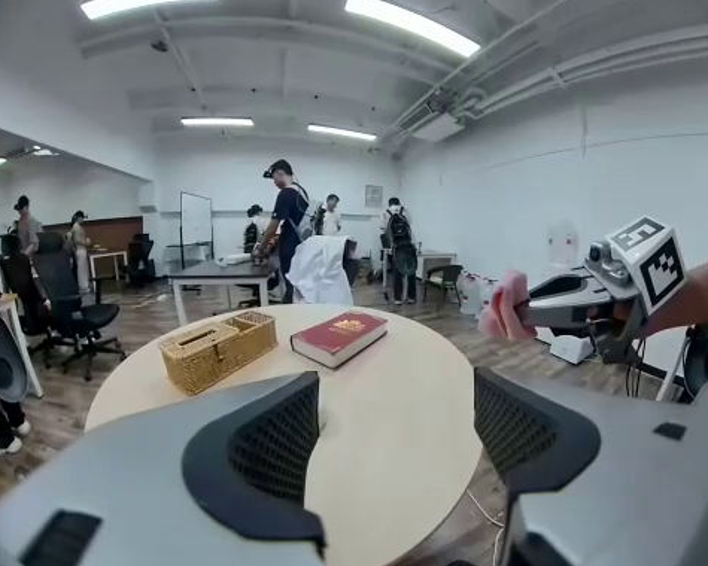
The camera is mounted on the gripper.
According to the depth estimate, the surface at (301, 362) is sixty-one centimetres from the camera.
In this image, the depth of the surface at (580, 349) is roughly one hundred thirty-four centimetres.
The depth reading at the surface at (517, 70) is one hundred fifty-six centimetres.
